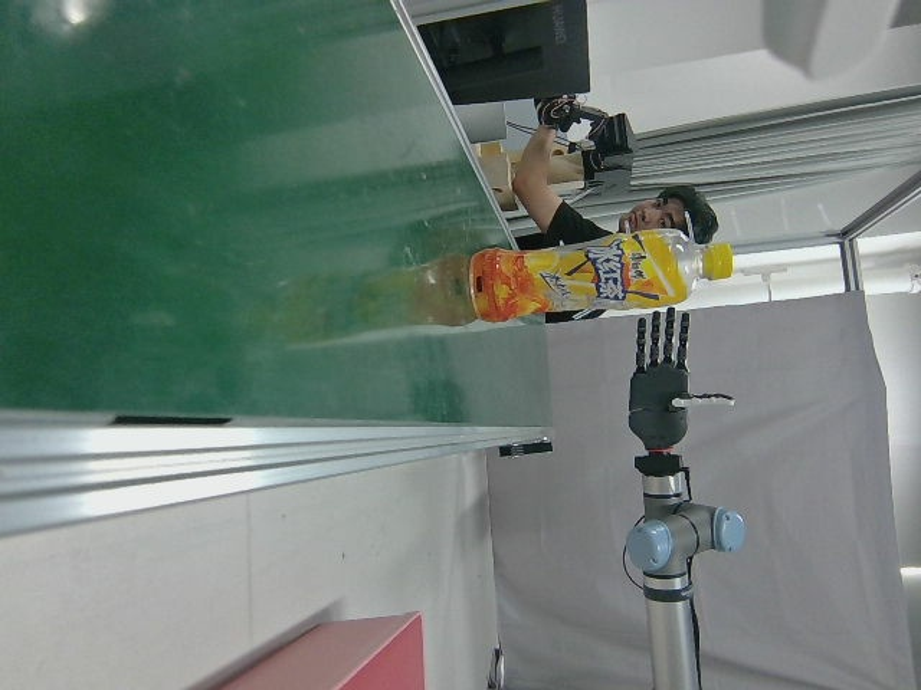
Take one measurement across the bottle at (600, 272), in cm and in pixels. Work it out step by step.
Real size ≈ 5.9 cm
Opposite edges: (598, 240), (604, 307)
Size in the image = √((604 - 598)² + (307 - 240)²) = 67 px
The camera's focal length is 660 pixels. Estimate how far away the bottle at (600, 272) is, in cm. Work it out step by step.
Depth = focal length · real size / size in the image = 660 · 5.9 / 67 = 58.1 cm
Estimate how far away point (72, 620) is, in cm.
37.5
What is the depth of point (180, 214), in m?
0.163
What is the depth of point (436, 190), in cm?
46.9
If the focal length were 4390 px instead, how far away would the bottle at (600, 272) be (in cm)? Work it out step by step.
Depth = focal length · real size / size in the image = 4390 · 5.9 / 67 = 386.6 cm
